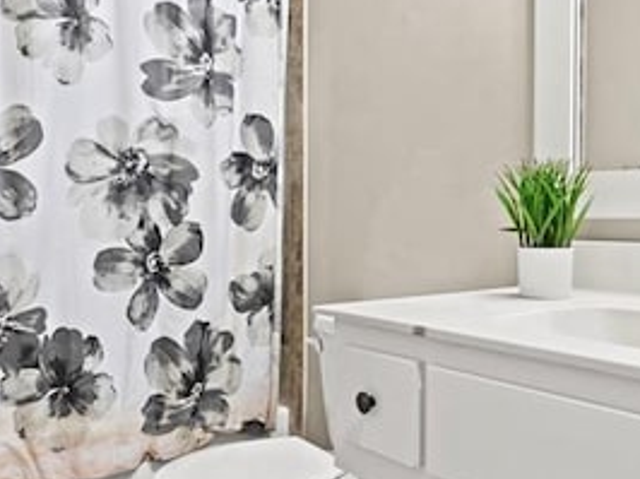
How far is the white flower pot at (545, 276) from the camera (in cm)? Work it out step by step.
Edges: (516, 272), (573, 272)
Actual size ≈ 9.9 cm
Size in the image = 573 - 516 = 57 px
Focal length ≈ 770 px
Depth = focal length × actual size / size in the image = 770 × 9.9 / 57 = 133.7 cm
